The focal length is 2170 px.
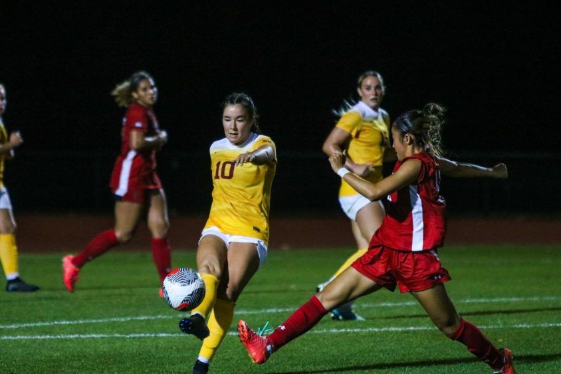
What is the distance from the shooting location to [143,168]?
81.4 ft

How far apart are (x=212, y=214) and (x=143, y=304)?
8.52 meters

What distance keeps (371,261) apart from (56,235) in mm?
42700

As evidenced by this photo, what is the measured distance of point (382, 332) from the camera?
1847 cm

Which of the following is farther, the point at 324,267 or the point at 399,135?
the point at 324,267

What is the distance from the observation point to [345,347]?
1678cm

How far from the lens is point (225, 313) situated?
1392 cm

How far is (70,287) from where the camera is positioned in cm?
2459

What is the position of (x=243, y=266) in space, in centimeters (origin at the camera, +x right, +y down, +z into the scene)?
(-24, 50, 1384)

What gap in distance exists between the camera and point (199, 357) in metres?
13.9

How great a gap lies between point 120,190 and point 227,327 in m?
11.1

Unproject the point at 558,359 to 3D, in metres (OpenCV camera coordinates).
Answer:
(1.98, 1.23, 15.47)

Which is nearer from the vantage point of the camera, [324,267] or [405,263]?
[405,263]

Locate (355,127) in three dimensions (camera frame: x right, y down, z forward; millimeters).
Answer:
(700, -560, 20350)

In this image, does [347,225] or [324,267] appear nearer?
[324,267]

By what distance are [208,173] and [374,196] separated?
5652 centimetres

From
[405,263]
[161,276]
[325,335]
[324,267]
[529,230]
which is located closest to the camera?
[405,263]

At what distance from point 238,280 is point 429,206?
1.45 metres

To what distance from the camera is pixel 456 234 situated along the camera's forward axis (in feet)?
191

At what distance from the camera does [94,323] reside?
1954 cm

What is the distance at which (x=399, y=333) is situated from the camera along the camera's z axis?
18380 mm

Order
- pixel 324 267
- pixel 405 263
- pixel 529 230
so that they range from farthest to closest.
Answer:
pixel 529 230 → pixel 324 267 → pixel 405 263

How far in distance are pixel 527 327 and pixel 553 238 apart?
124 ft
